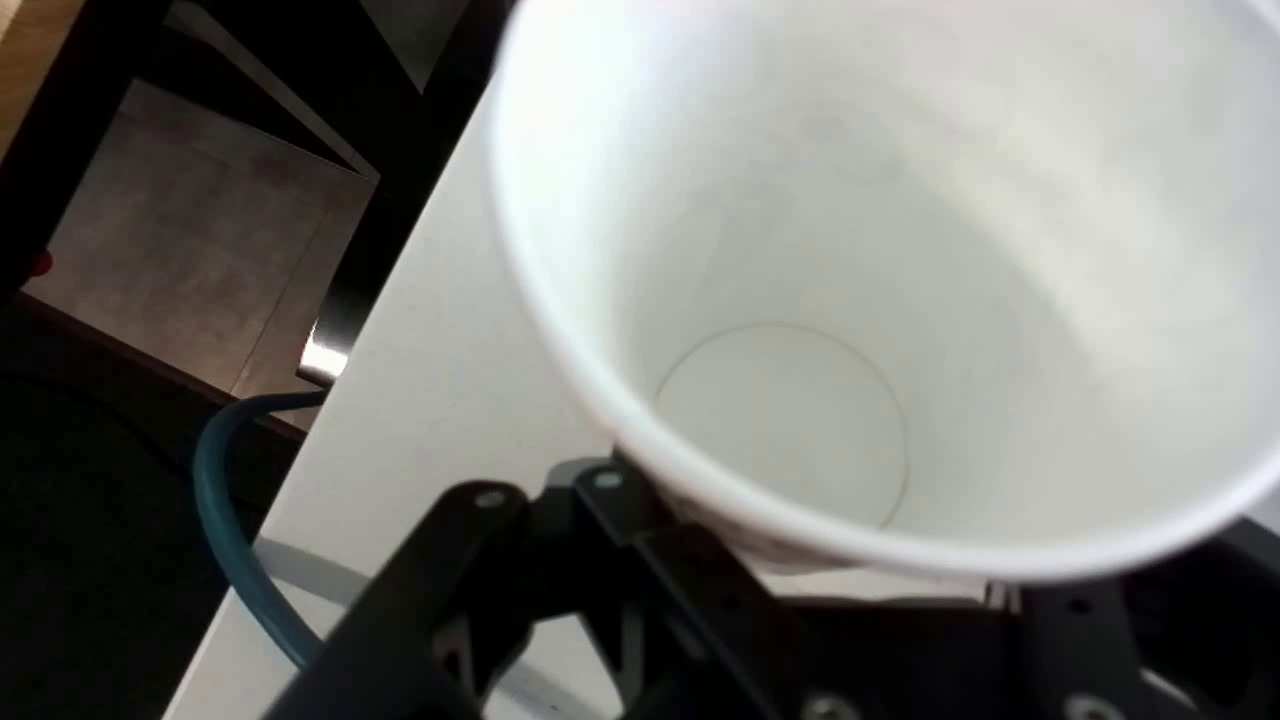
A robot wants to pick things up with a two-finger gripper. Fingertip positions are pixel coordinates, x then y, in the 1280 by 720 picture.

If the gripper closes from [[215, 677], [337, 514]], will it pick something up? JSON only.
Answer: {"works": true}

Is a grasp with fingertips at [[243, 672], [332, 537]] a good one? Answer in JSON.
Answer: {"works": true}

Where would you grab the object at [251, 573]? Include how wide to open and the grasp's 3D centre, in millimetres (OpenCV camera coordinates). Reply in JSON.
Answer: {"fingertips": [[229, 626], [299, 541]], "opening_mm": 31, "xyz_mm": [-109, 63, 211]}

